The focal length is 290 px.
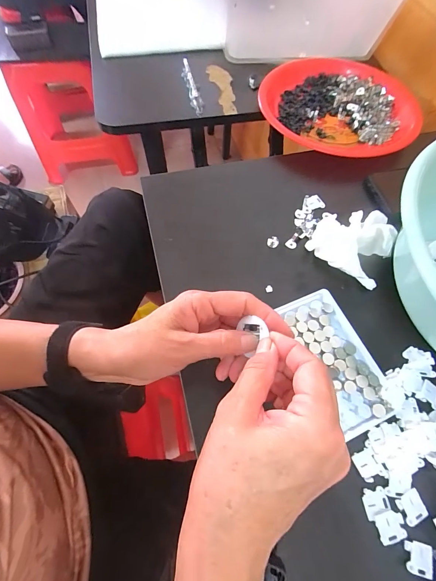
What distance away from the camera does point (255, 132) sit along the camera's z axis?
0.465 metres

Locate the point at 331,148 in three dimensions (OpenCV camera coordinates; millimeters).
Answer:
(160, -199, 403)

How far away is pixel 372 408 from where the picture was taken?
9.97 inches

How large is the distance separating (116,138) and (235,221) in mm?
1048

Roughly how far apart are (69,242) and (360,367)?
35.0 centimetres

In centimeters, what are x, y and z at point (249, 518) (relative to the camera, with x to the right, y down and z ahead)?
(1.5, 10.7, 13.2)

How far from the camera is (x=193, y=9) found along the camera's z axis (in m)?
0.641

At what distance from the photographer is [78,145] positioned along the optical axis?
1170 millimetres

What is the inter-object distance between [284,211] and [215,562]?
0.321m

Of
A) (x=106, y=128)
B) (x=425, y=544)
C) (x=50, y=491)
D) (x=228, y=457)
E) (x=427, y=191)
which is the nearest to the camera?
(x=228, y=457)

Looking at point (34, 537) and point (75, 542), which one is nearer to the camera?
point (34, 537)

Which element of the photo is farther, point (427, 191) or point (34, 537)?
point (427, 191)

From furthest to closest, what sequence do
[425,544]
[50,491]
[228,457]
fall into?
[50,491]
[425,544]
[228,457]

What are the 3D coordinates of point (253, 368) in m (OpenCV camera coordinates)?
(0.023, 0.050, 0.182)

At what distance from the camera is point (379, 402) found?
25.4 centimetres

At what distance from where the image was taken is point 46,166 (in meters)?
1.212

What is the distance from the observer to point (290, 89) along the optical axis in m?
0.456

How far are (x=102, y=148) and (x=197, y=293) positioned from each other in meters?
1.197

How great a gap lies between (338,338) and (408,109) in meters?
0.384

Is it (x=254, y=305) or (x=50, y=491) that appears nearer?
(x=254, y=305)

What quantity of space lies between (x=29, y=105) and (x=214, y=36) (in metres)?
0.762

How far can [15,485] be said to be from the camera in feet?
0.749

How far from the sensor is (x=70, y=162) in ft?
3.991
